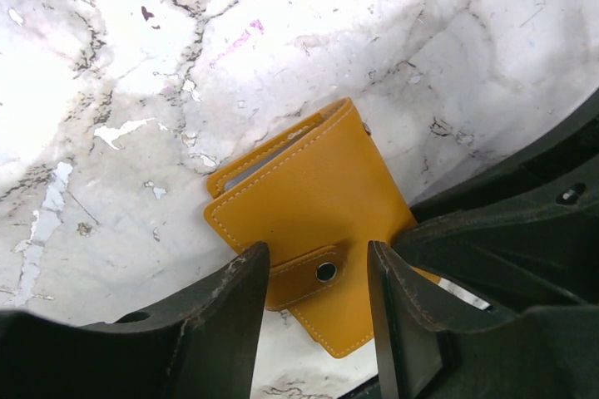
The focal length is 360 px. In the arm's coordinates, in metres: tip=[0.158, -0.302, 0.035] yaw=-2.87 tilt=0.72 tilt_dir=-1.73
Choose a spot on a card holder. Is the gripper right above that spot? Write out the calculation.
Card holder: at (308, 197)
Spot straight below the gripper: (314, 243)
Error right in the image ≈ -0.004 m
Error up in the image ≈ 0.021 m
Image right, in the arm's axes = (cos(yaw), sin(yaw)) = (cos(-2.87), sin(-2.87)) = (-0.963, -0.268)
Image up, in the arm's axes = (-sin(yaw), cos(yaw)) = (0.268, -0.963)
Move = error right * image right + error up * image up = -0.004 * (-0.963, -0.268) + 0.021 * (0.268, -0.963) = (0.009, -0.019) m
Target = tip + move = (0.158, -0.302) + (0.009, -0.019) = (0.167, -0.321) m
Length of the move = sqrt(0.009^2 + (-0.019)^2) = 0.021 m
Lined up (within 0.02 m)? 0.021 >= 0.02, so no
